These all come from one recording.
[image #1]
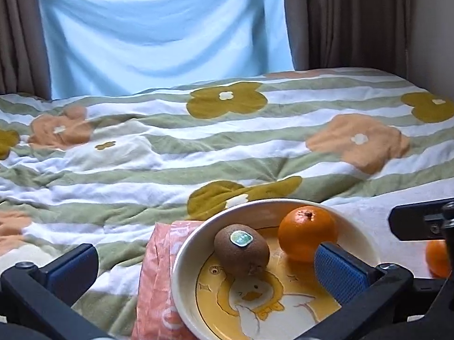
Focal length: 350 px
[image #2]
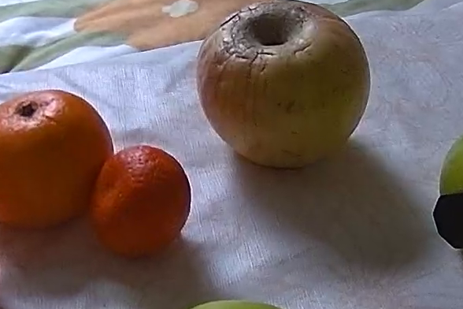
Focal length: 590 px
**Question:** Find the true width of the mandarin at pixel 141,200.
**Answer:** Approximately 3.5 centimetres

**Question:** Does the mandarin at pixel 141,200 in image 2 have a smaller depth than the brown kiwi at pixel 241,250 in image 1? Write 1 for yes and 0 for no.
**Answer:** 1

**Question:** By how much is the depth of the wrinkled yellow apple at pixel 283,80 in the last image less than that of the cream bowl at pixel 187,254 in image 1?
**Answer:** 12.6 centimetres

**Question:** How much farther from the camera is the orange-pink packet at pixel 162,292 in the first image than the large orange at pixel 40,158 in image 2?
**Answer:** 12.2 centimetres

